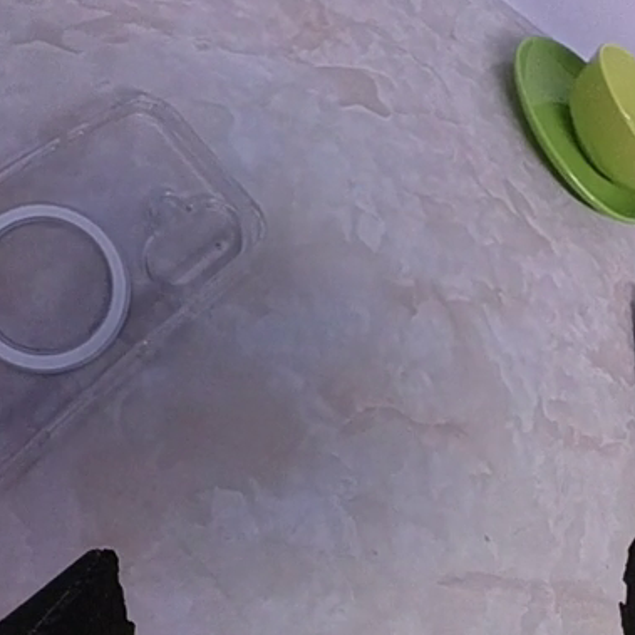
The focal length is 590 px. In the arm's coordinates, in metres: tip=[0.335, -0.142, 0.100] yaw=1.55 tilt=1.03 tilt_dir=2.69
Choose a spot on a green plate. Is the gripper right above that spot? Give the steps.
Green plate: pixel (545, 66)
Going straight down, the gripper lands at: (199, 567)
Offset right in the image ≈ 0.205 m
Offset up in the image ≈ 0.308 m
Image right, in the arm's axes = (cos(yaw), sin(yaw)) = (cos(1.55), sin(1.55)) = (0.021, 1.000)
Image up, in the arm's axes = (-sin(yaw), cos(yaw)) = (-1.000, 0.021)
Move = offset right · image right + offset up · image up = 0.205 · (0.021, 1.000) + 0.308 · (-1.000, 0.021) = (-0.304, 0.211) m
New position = tip + move = (0.335, -0.142) + (-0.304, 0.211) = (0.031, 0.069) m
Distance to move = √((-0.304)² + 0.211²) = 0.370 m
Lined up (within 0.02 m)? 0.370 ≥ 0.02, so no
